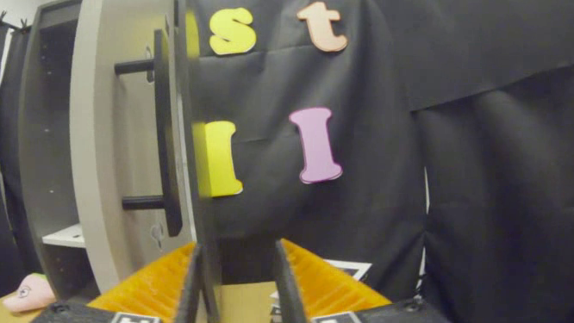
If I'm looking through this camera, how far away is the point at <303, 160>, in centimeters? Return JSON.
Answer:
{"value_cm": 90.9}
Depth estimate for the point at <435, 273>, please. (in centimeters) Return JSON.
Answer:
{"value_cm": 100.7}
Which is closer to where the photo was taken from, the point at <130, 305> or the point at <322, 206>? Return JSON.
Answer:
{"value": "point at <130, 305>"}
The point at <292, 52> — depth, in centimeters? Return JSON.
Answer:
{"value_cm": 89.3}
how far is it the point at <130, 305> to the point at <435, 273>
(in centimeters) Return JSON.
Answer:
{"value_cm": 128.3}
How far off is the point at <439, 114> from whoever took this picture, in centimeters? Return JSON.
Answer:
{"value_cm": 92.5}
